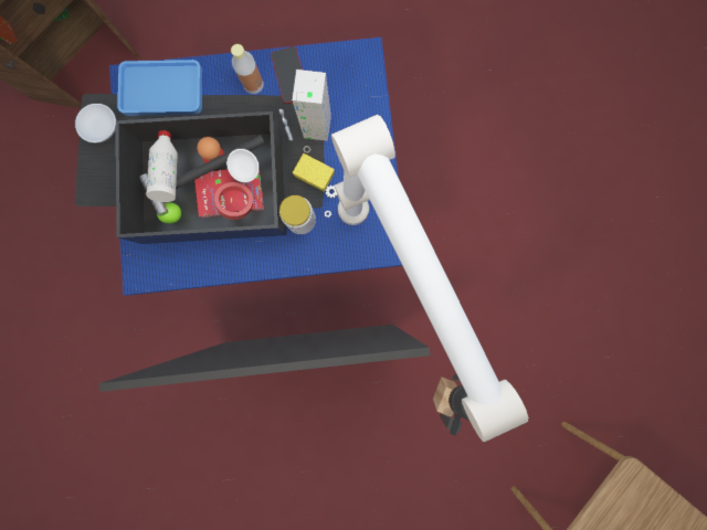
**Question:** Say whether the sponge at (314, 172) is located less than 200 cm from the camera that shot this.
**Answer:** yep

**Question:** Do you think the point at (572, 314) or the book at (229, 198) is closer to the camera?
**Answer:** the book at (229, 198)

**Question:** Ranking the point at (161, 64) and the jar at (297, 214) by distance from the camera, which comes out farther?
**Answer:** the point at (161, 64)

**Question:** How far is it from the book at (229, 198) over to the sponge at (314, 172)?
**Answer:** 24.2 cm

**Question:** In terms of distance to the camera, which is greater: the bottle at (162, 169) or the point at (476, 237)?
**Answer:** the point at (476, 237)

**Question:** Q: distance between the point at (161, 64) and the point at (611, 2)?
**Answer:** 222.2 cm

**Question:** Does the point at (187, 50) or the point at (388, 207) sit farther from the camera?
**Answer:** the point at (187, 50)

